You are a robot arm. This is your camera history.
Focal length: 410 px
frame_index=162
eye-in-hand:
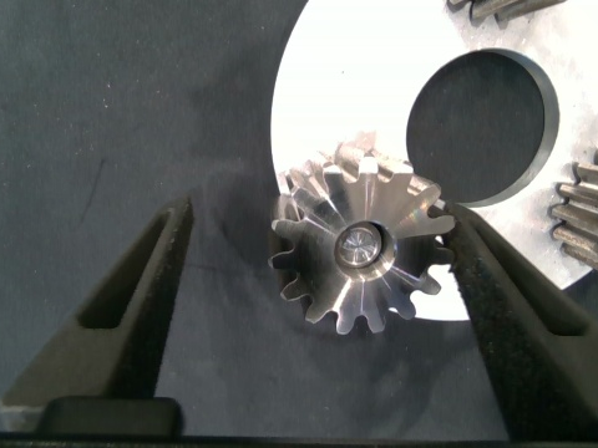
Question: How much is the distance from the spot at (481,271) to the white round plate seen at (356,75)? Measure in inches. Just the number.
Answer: 2.8

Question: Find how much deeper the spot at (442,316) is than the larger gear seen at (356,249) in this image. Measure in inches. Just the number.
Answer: 1.8

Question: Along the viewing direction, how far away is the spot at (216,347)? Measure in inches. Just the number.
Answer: 6.2

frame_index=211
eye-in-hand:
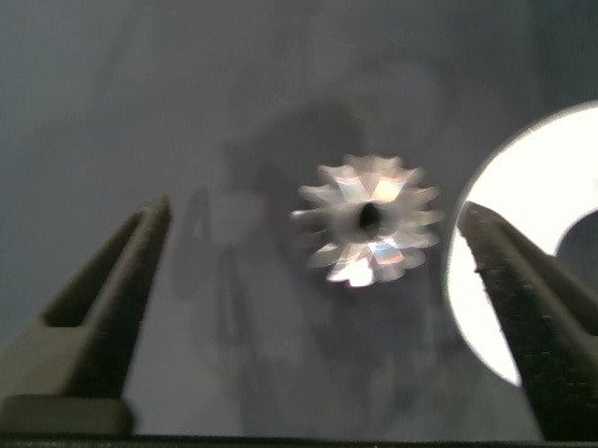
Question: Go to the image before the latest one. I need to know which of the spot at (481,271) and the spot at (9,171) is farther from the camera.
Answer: spot at (9,171)

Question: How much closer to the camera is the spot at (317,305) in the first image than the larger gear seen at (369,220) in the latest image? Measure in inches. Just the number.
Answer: 1.9

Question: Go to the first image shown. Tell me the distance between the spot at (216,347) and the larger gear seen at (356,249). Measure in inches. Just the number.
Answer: 3.1

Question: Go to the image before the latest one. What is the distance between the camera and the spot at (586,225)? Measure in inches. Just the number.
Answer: 5.2

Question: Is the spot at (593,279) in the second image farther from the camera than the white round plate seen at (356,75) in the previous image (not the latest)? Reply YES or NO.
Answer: YES

